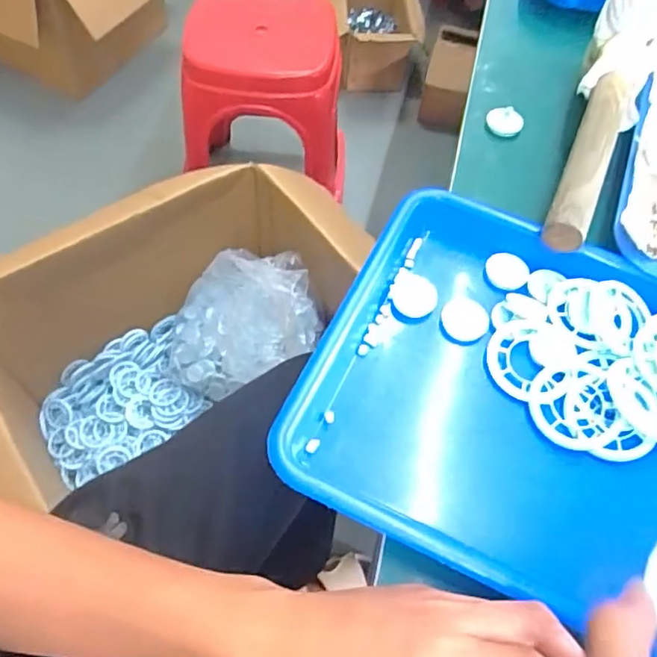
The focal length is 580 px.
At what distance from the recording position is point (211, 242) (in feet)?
3.265

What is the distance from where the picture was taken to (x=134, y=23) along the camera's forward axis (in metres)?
1.476

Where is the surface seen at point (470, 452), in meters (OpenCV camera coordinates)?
(0.092, 0.080, 0.379)

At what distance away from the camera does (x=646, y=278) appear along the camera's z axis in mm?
415

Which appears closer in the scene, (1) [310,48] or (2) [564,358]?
(2) [564,358]

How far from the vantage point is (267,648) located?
26.8cm

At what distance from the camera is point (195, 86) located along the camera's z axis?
1027 millimetres

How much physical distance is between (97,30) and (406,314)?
4.612ft

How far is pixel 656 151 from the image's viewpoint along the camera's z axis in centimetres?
46.2

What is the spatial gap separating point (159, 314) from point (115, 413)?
0.200m

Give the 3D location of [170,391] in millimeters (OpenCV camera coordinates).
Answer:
(-281, 112, 1039)

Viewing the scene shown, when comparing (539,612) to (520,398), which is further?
(520,398)

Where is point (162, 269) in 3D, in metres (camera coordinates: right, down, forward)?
(-0.294, -0.105, 1.035)

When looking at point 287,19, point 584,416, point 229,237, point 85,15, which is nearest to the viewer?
point 584,416

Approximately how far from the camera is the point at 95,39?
144.5 cm

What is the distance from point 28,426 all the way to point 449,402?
0.870 m

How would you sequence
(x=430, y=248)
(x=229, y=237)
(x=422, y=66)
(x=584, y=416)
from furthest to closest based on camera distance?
(x=422, y=66), (x=229, y=237), (x=430, y=248), (x=584, y=416)

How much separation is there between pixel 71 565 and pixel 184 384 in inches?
28.97

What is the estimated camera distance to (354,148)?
5.513ft

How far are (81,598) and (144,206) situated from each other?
709mm

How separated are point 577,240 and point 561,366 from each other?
0.291 feet

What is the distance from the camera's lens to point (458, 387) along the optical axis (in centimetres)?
39.4
